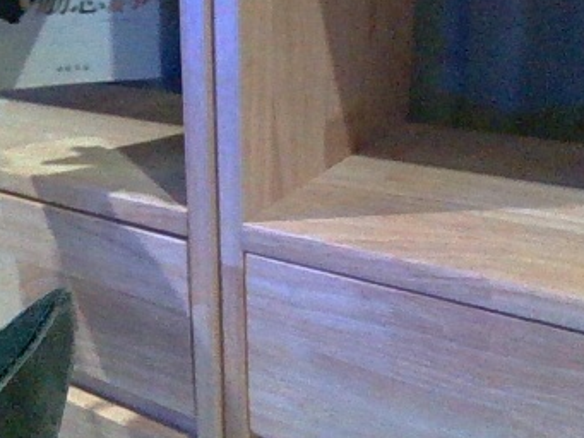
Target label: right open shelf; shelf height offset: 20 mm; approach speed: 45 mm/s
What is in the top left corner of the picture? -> It is a pale, flat item, like a book or box, with dark and red writing on it.
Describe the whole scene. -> The photo shows a close view of light wooden furniture with open compartments above flat wooden panels that look like drawer fronts. Upright dividers run down the middle, and light and shadow fall across the wood. A pale item with writing stands in the upper left, and a dark green object pokes in at the lower left.
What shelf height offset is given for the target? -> 20 mm
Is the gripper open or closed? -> It can't be told from this photo, because no pair of gripper fingers is clearly in view.
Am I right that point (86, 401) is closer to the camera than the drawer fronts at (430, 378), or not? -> No.
